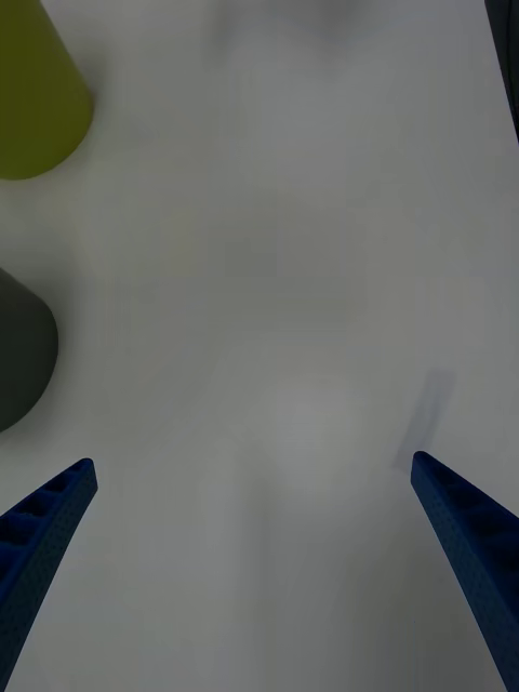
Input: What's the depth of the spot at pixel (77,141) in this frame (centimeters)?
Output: 49.1 centimeters
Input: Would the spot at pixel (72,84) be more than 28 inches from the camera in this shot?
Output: no
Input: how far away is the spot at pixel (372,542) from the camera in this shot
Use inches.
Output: 12.1 inches
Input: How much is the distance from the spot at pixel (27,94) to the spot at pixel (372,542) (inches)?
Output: 19.8 inches
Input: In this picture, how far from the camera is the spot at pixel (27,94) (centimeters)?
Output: 40.8 centimeters
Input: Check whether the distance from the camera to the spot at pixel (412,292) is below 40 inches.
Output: yes
